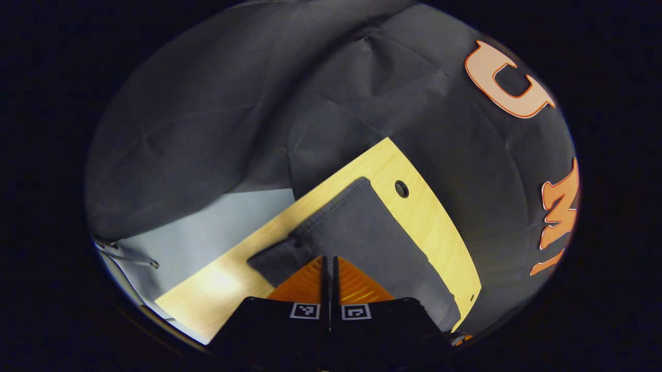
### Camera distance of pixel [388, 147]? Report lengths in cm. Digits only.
50.2

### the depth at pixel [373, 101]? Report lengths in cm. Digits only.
48.3

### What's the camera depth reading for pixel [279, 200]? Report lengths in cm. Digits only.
100.5

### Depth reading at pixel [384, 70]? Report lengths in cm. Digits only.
36.6

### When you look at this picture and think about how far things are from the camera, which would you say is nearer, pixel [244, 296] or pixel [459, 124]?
pixel [244, 296]

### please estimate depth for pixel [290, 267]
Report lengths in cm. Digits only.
22.6

